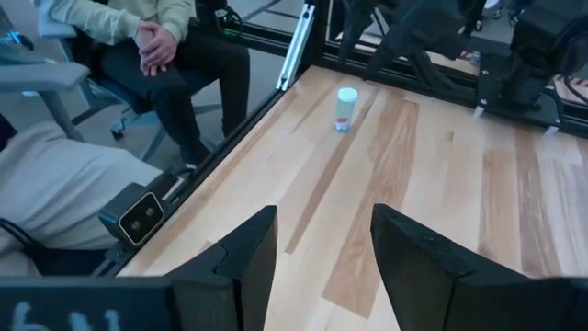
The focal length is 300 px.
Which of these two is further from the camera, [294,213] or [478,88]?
[478,88]

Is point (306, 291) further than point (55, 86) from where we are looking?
No

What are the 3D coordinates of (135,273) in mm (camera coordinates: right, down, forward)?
(-159, 104, 289)

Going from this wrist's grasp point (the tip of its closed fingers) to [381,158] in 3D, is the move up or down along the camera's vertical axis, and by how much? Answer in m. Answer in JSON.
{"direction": "up", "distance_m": 0.030}

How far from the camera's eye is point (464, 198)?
0.371 m

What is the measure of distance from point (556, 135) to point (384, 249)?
53.5cm

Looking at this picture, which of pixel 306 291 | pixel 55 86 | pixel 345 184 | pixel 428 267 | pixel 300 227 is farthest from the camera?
pixel 55 86

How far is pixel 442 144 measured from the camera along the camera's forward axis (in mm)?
439

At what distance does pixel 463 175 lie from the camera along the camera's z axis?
398mm

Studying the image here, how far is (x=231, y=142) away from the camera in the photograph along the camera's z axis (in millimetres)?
423

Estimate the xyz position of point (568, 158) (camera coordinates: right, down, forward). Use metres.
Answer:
(0.392, -0.012, 0.429)

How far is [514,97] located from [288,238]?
0.428 m

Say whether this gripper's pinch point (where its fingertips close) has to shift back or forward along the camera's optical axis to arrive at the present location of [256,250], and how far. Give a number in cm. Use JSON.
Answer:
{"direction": "back", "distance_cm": 3.6}

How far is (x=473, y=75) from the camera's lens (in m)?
0.558

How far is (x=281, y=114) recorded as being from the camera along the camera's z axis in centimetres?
47.4

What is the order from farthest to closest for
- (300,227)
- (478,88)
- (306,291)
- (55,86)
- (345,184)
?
(55,86)
(478,88)
(345,184)
(300,227)
(306,291)

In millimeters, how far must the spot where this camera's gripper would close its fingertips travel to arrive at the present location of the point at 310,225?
230

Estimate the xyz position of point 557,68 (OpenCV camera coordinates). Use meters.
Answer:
(0.360, -0.137, 0.411)

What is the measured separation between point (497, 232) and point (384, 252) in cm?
32.1

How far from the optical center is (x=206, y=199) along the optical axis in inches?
13.91

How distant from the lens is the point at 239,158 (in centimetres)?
40.3

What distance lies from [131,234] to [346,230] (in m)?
0.220

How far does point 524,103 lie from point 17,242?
2.800 ft

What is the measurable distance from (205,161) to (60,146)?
0.371m

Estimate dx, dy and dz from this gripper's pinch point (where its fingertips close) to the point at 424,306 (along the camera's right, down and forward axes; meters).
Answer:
(0.019, 0.014, -0.039)

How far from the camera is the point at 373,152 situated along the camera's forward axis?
423 mm

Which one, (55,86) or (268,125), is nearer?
(268,125)
